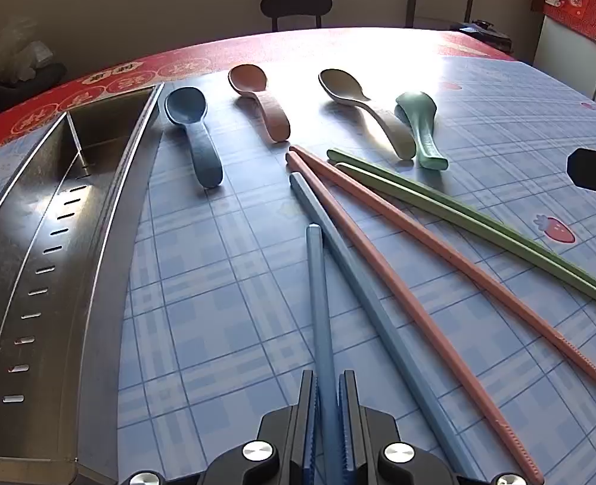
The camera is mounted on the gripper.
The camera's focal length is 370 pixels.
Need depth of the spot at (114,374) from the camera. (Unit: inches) approximately 4.9 inches
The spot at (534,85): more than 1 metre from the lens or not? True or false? false
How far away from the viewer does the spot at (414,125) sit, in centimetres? approximately 26.9 centimetres
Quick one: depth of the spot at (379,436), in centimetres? approximately 8.1 centimetres
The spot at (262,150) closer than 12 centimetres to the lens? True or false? false
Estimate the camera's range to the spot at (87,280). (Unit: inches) approximately 4.6 inches
